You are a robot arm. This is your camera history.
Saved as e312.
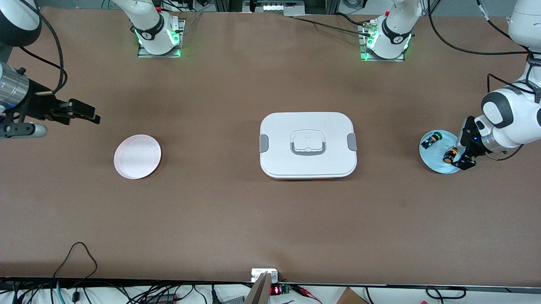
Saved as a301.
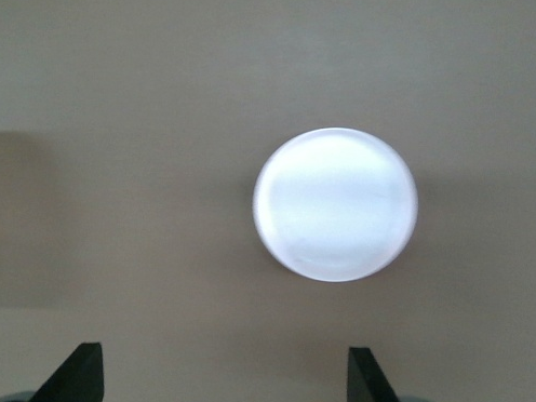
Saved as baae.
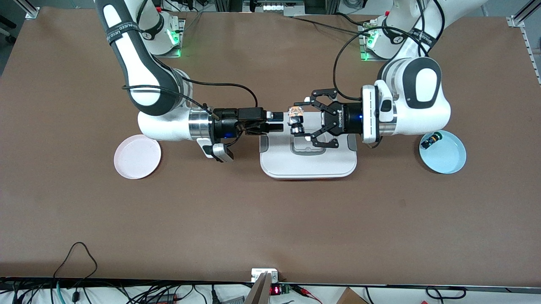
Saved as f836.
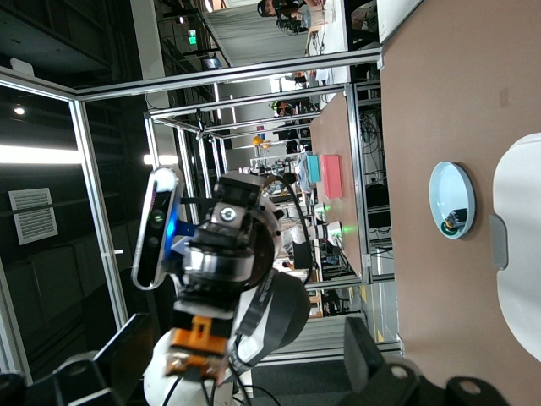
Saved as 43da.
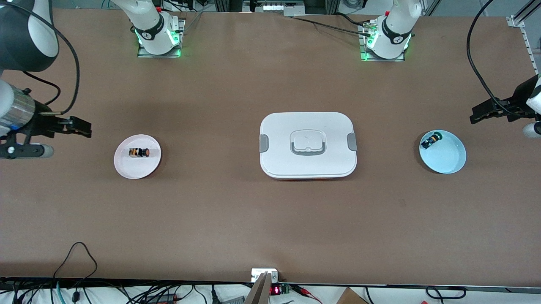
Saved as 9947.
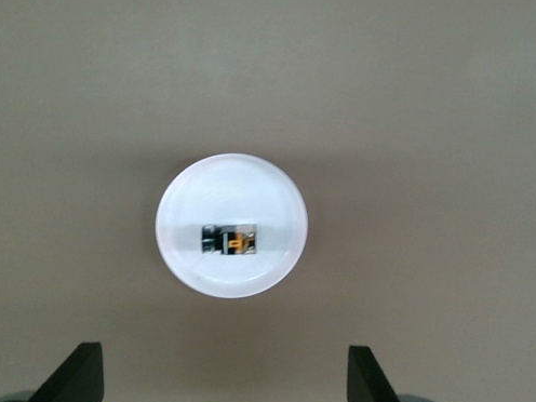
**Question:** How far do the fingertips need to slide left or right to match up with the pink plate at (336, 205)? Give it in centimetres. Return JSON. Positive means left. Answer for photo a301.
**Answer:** {"left_cm": -11}

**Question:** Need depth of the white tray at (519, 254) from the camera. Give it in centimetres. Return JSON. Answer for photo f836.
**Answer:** {"value_cm": 35}

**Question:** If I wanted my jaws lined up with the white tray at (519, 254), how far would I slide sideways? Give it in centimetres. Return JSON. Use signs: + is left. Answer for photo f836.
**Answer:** {"left_cm": -28}

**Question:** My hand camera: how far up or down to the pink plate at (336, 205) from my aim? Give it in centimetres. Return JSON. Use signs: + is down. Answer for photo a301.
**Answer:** {"down_cm": -2}

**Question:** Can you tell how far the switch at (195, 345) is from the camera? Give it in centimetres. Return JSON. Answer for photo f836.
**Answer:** {"value_cm": 33}

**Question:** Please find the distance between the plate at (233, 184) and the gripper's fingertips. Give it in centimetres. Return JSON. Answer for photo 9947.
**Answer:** {"value_cm": 36}

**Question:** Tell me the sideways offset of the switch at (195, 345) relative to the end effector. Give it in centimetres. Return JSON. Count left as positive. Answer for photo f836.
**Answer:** {"left_cm": 7}

